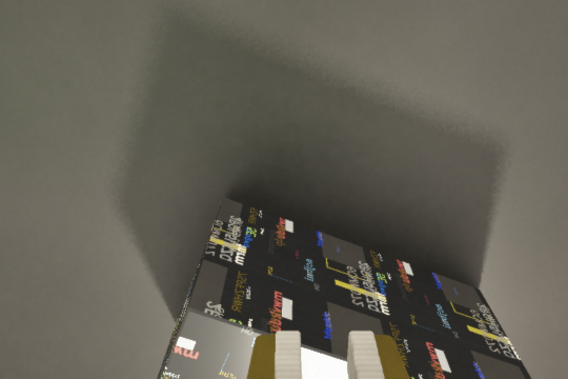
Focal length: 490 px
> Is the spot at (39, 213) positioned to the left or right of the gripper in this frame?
Left.
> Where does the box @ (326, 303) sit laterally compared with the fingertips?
0.006 metres right.
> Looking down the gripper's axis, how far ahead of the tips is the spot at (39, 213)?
Approx. 0.121 metres.
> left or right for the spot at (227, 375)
Left.
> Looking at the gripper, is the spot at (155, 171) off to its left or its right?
Left.
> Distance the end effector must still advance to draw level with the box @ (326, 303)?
Approx. 0.060 metres.
